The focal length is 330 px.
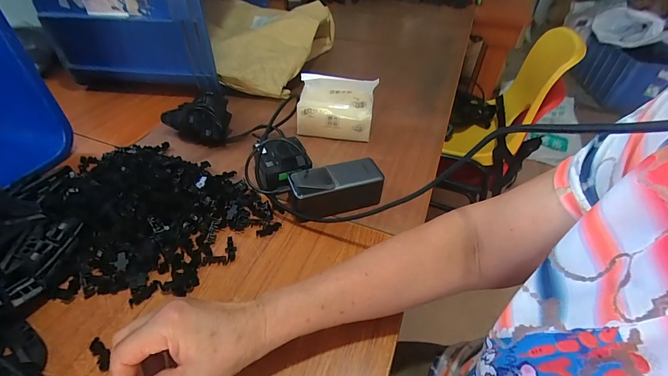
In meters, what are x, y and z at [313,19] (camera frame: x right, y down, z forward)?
(-0.050, -0.418, 0.814)

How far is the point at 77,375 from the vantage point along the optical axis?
0.311 m

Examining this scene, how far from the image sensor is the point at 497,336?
25.5 centimetres

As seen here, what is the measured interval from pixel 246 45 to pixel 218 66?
0.087 m

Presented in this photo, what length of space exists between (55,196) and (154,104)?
278 mm

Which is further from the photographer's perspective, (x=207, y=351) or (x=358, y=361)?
(x=358, y=361)

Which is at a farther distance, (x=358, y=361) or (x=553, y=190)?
(x=358, y=361)

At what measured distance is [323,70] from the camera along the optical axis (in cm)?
95.1

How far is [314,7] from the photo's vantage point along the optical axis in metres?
0.857

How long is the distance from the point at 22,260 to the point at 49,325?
0.259ft

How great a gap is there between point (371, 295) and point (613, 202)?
0.194 m

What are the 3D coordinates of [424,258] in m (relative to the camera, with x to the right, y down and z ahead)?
(0.087, 0.067, 0.314)

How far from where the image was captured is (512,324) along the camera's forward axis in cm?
24.6

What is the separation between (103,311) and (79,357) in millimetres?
48

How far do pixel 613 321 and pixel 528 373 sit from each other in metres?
0.064

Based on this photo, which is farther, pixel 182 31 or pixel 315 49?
pixel 315 49

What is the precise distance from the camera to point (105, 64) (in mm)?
667

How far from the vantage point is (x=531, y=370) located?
0.708 feet

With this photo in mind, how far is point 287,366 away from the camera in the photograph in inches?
12.72

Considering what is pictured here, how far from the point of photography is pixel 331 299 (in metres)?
0.300

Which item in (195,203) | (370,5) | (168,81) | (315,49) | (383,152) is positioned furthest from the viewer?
(370,5)

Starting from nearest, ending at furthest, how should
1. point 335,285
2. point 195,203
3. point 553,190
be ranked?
point 553,190 → point 335,285 → point 195,203

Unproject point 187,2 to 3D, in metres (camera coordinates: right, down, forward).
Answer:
(-0.256, -0.323, 0.572)
